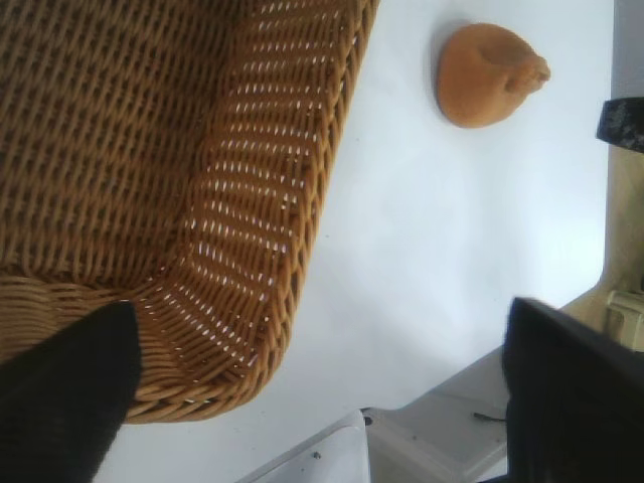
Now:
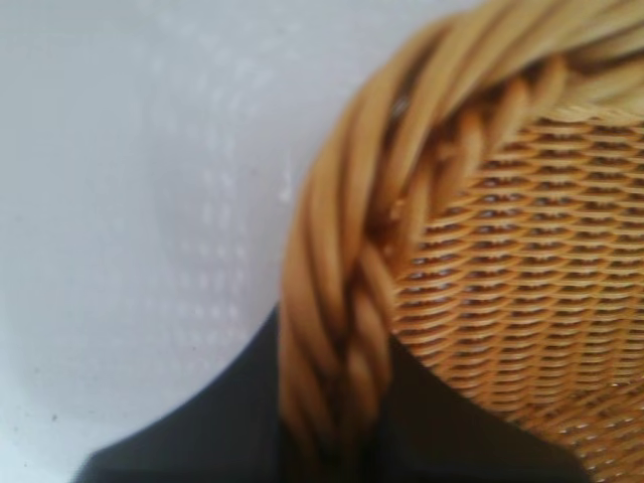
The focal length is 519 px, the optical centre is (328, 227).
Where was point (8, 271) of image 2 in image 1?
out of view
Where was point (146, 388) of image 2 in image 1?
out of view
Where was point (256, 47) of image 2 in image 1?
out of view
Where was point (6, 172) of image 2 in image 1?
out of view
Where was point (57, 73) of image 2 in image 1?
out of view
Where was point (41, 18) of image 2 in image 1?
out of view
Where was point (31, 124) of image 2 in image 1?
out of view
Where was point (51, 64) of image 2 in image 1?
out of view
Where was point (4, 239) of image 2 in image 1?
out of view
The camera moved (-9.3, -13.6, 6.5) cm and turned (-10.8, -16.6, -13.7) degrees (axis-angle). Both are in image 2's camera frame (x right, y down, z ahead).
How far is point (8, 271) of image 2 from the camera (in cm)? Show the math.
Same point in image 1: out of view, so can't triangulate
Estimated depth ≈ 14.4 cm
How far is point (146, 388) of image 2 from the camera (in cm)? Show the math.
Same point in image 1: out of view, so can't triangulate
Estimated depth ≈ 17.3 cm
